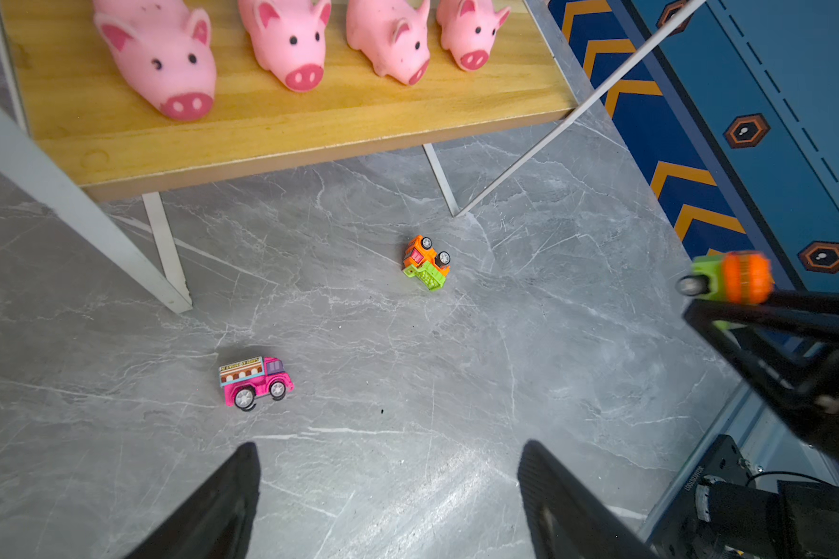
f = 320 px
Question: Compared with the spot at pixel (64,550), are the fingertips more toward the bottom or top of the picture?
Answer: top

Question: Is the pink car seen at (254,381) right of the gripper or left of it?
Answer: left

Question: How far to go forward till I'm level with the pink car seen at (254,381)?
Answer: 11.6 cm

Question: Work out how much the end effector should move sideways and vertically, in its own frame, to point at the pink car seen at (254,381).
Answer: 9.9 cm to the left and 8.0 cm down

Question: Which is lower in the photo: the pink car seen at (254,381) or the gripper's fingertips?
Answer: the gripper's fingertips

